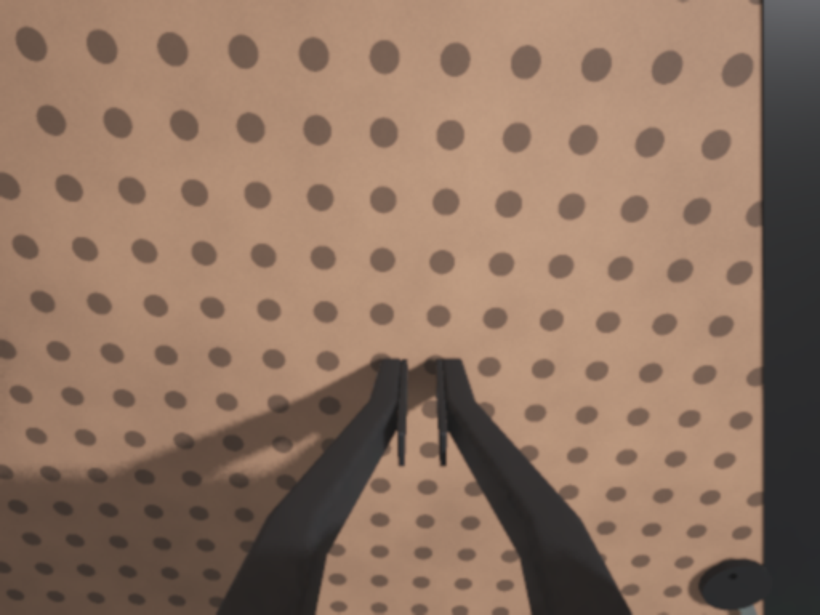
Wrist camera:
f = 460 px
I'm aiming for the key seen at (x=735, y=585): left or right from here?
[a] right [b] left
a
